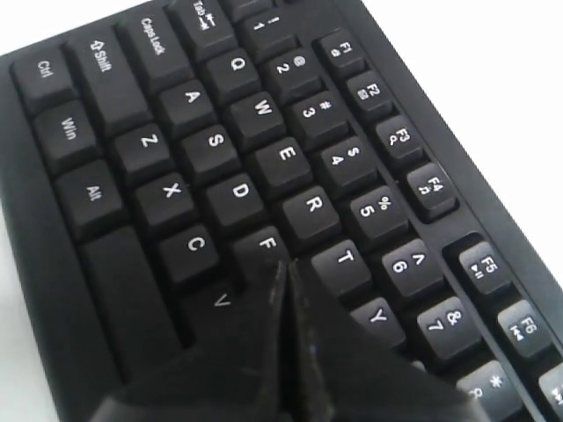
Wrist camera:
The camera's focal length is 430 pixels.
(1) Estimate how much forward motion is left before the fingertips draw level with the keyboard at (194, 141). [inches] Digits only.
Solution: 1.4
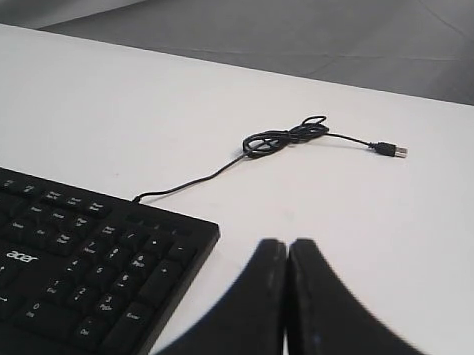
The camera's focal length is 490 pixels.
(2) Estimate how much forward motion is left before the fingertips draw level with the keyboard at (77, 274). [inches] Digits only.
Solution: 7.2
